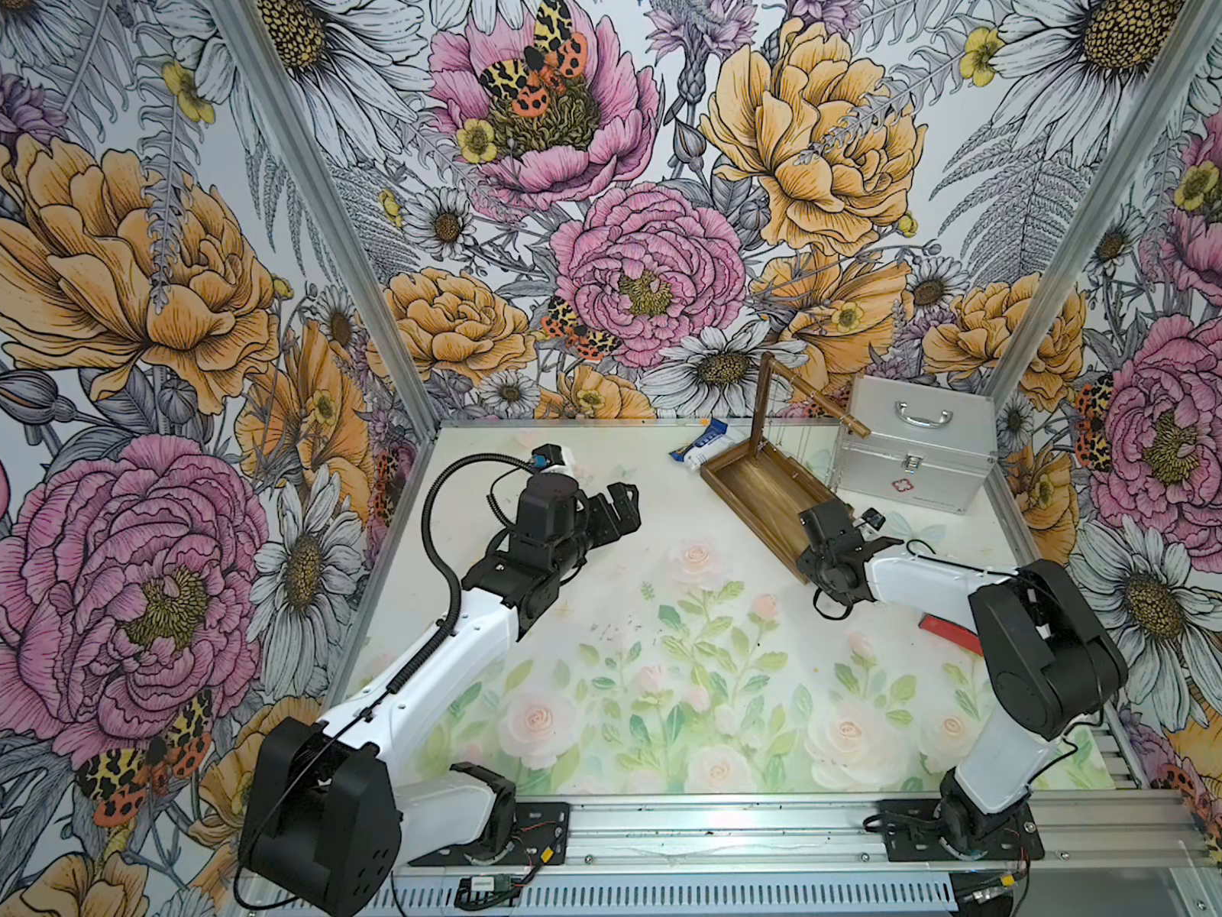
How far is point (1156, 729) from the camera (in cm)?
82.5
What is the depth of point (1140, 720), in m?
0.854
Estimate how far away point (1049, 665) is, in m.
0.493
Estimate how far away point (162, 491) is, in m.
0.632
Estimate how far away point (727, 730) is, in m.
0.841
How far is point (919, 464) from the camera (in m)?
1.023
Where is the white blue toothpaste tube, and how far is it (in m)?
(706, 444), 1.158 m
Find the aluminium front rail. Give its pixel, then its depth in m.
(705, 835), 0.769 m
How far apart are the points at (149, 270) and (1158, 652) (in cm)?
134.2
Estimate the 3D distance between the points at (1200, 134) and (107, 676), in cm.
140.2
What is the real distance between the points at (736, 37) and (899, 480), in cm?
73.6
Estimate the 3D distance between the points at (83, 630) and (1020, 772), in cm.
91.5
